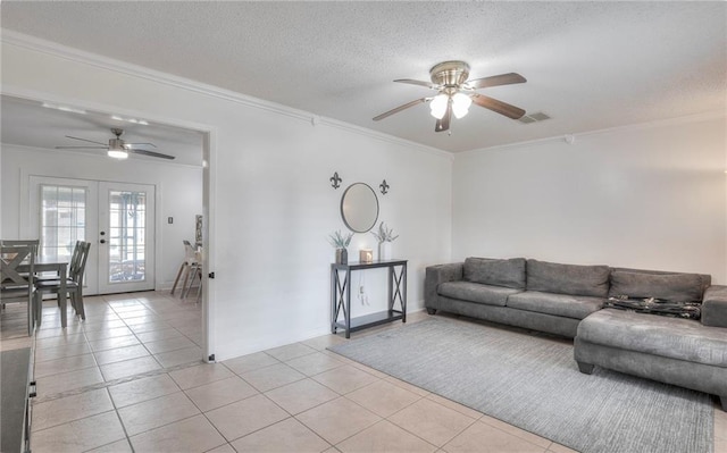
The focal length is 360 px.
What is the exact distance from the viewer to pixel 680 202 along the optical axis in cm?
404

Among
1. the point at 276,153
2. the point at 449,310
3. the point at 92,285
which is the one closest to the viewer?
the point at 276,153

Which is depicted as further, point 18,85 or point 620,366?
point 620,366

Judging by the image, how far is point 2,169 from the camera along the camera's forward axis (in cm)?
551

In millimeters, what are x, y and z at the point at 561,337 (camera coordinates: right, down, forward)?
(2272, 1276, 4184)

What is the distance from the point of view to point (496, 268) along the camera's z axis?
16.6 feet

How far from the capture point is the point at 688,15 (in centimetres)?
209

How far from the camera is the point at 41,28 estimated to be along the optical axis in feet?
7.65

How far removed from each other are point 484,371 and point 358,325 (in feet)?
5.11

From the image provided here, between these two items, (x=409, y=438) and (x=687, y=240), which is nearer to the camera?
(x=409, y=438)

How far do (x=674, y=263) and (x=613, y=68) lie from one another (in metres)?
2.61

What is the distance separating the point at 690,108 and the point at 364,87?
10.9 feet

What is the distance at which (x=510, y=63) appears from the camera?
2723 mm

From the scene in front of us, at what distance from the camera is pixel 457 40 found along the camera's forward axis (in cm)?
240

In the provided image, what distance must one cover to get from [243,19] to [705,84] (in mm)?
3719

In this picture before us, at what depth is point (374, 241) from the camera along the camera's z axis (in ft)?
16.1

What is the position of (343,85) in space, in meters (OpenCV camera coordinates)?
(-0.17, -1.24, 3.20)

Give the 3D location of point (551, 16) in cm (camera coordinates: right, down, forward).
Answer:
(109, -122, 212)

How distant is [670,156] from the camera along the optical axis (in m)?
4.09

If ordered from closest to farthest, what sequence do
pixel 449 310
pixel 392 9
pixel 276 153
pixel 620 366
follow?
pixel 392 9
pixel 620 366
pixel 276 153
pixel 449 310

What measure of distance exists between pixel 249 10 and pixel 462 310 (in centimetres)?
409

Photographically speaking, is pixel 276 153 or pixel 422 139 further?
pixel 422 139

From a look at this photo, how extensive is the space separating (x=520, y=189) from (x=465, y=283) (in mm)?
1610
